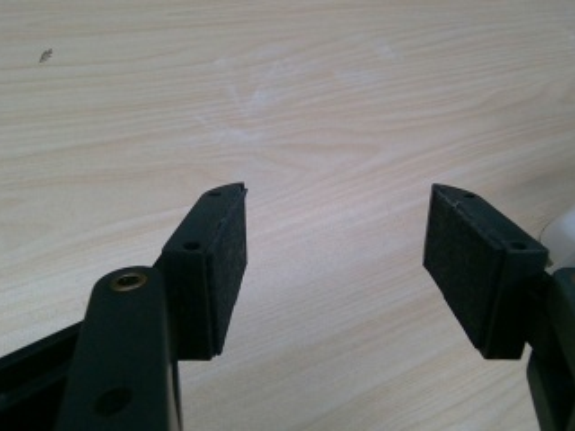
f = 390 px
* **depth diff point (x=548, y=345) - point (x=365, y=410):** -3.8 inches
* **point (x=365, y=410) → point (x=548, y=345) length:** 4.5 inches
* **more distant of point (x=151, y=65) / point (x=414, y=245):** point (x=151, y=65)
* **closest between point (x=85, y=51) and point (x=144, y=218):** point (x=144, y=218)
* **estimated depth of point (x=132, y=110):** 9.8 inches
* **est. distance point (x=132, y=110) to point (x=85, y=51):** 2.7 inches
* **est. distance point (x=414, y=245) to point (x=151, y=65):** 8.5 inches
